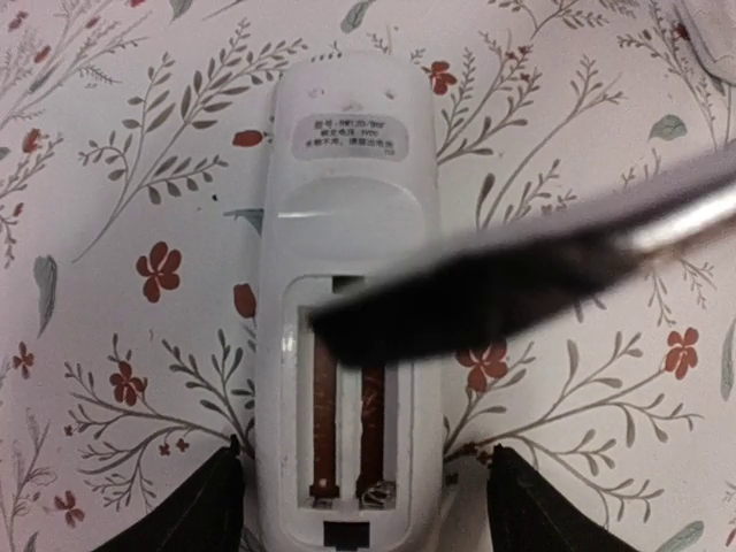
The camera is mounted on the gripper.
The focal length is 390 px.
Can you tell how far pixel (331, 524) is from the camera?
2.9 in.
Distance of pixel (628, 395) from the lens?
3.8 in.
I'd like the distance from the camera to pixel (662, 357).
3.9 in.
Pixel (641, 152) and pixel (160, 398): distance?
6.9 in.
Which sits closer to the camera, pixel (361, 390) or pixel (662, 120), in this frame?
Pixel (361, 390).
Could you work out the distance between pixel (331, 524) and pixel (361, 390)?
1.3 in.
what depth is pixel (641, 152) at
4.3 in.
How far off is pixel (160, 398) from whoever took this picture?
3.9 in.
